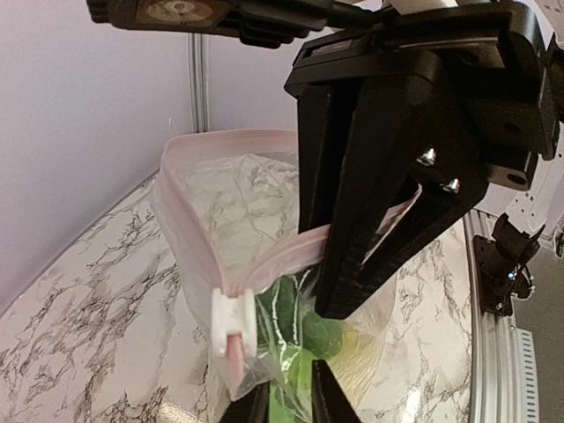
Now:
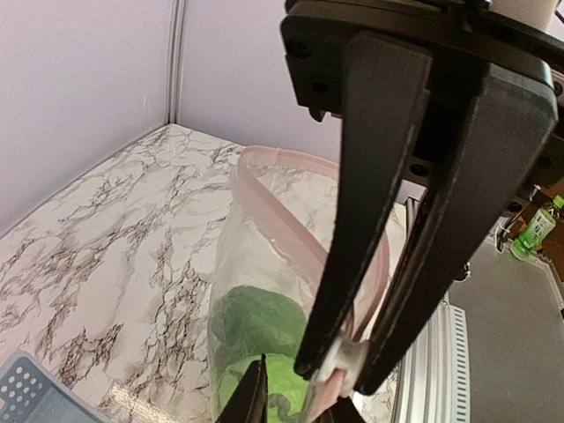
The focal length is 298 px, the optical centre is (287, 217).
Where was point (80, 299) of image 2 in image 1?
[118, 358]
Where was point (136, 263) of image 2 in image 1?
[176, 314]
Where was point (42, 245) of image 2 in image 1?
[71, 296]
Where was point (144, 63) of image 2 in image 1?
[165, 81]
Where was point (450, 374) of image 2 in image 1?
[520, 408]
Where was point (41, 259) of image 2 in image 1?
[72, 312]
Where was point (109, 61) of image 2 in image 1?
[125, 84]
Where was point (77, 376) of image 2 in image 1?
out of view
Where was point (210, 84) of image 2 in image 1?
[239, 97]
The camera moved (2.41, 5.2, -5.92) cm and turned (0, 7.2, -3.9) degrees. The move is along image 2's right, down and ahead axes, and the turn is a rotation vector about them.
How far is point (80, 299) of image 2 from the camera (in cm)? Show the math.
Match in image 1: (118, 358)
Lens distortion: too large to triangulate
Depth ≈ 35.0 cm
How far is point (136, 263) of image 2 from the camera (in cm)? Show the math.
Match in image 1: (176, 314)
Lens distortion: too large to triangulate
Depth ≈ 42.4 cm
